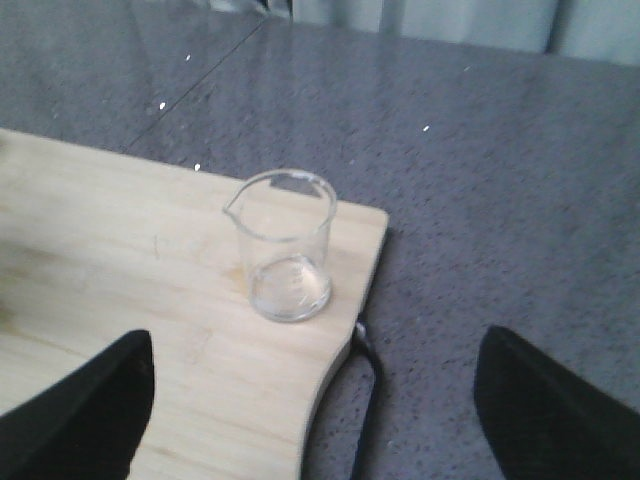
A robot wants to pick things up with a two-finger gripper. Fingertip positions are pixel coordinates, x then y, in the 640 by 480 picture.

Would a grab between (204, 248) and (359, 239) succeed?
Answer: Yes

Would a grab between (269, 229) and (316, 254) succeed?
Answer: No

